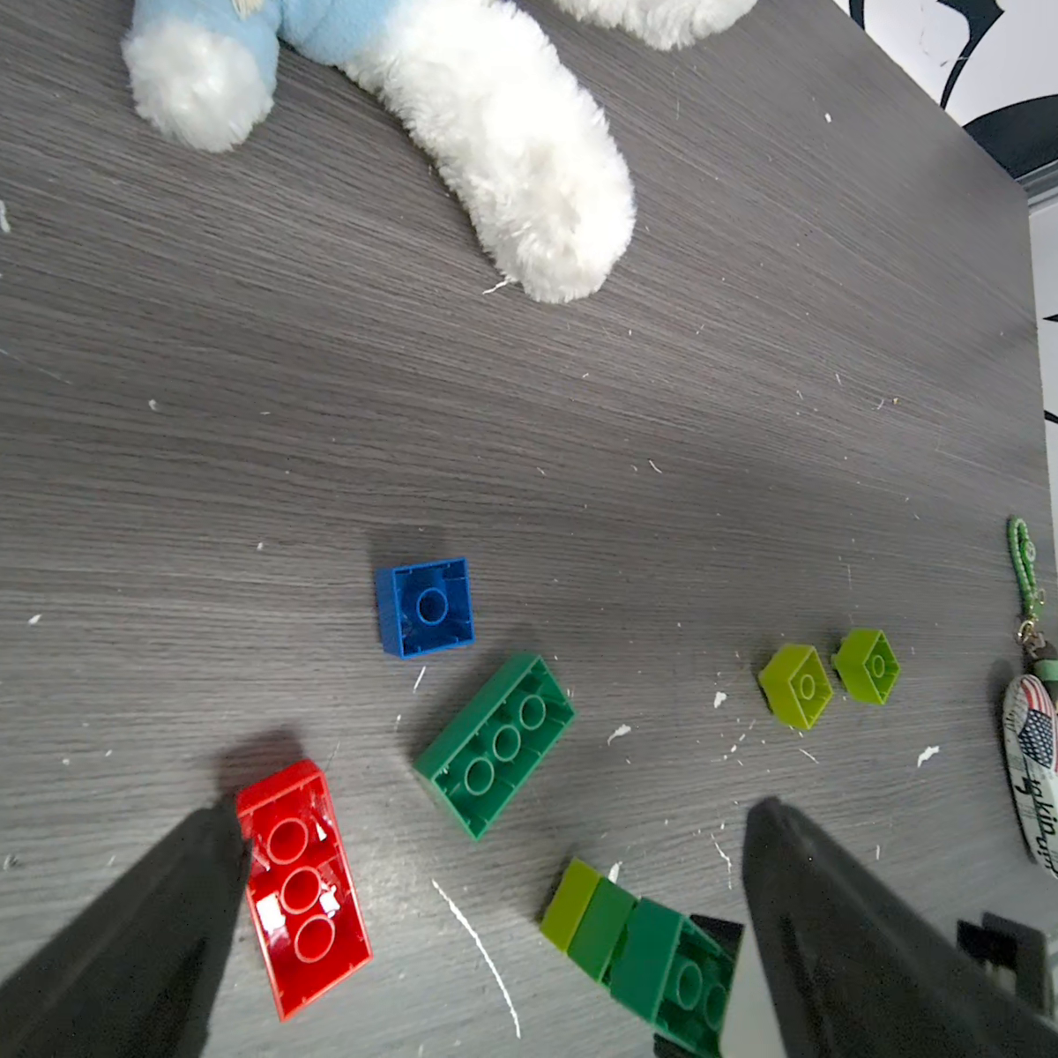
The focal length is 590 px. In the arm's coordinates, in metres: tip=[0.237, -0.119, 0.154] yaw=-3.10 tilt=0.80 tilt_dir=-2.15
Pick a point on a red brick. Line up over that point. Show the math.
Red brick: at (304, 888)
Where the gripper would land: (285, 716)
Gap right in the image ≈ 0.004 m
Gap up in the image ≈ -0.049 m
Image right, in the arm's axes = (cos(yaw), sin(yaw)) = (cos(-3.10), sin(-3.10)) = (-0.999, -0.042)
Image up, in the arm's axes = (-sin(yaw), cos(yaw)) = (0.042, -0.999)
Move = gap right · image right + gap up · image up = 0.004 · (-0.999, -0.042) + (-0.049) · (0.042, -0.999) = (-0.006, 0.049) m
Goal = tip + move = (0.237, -0.119) + (-0.006, 0.049) = (0.231, -0.070) m
Distance to move = √((-0.006)² + 0.049²) = 0.049 m
Lined up already (within 0.02 m)? 0.049 ≥ 0.02, so no
